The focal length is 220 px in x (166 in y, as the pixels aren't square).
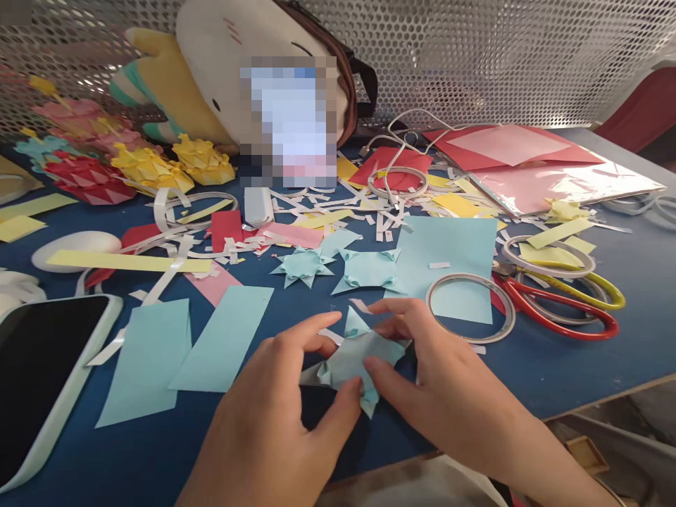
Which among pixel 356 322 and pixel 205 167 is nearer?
pixel 356 322

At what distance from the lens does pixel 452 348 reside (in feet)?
0.374

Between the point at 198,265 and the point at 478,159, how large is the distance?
1.484 feet

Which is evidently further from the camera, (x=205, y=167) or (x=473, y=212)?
(x=205, y=167)

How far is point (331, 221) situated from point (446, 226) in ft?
0.465

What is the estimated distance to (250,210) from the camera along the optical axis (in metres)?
0.290

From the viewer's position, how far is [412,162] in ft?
1.184

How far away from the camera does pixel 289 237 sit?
27.2 cm

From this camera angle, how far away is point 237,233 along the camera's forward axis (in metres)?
0.286

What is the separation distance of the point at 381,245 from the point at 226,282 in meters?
0.169

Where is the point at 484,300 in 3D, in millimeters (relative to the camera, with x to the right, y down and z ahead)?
(145, 62, 198)

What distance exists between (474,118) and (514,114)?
0.302 ft

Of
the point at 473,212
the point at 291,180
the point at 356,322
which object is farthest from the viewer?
the point at 291,180

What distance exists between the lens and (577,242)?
23.0cm

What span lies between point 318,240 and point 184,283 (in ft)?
0.465

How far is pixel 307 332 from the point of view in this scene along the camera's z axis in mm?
126

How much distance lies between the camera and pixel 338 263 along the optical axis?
9.72 inches

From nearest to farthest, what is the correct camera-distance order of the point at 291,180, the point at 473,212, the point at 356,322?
the point at 356,322 < the point at 473,212 < the point at 291,180

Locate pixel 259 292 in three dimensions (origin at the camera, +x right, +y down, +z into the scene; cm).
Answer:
(-7.3, 5.0, 23.4)

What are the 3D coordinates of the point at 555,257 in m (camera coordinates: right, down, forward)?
(0.257, 0.006, 0.220)

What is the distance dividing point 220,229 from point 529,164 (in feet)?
1.620

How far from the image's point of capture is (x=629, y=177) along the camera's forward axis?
293mm
